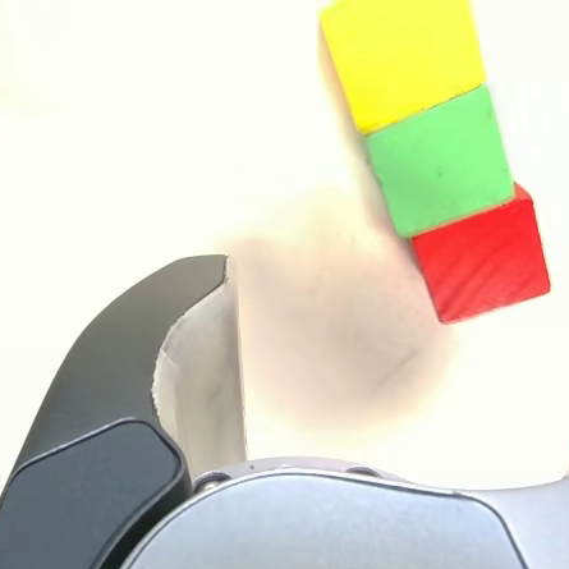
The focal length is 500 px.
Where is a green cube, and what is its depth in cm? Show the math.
Pixel: (440, 160)
Endpoints: (424, 111), (462, 217)
Size in pixels = √((462 - 424)² + (217 - 111)²) = 113 px
Real size ≈ 3.9 cm
Depth = focal length · real size / size in pixels = 500 · 3.9 / 113 = 17.3 cm
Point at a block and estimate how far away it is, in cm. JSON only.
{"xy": [482, 262], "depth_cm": 18.1}
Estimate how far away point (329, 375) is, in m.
0.264
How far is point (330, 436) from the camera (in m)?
0.285
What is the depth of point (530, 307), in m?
0.228
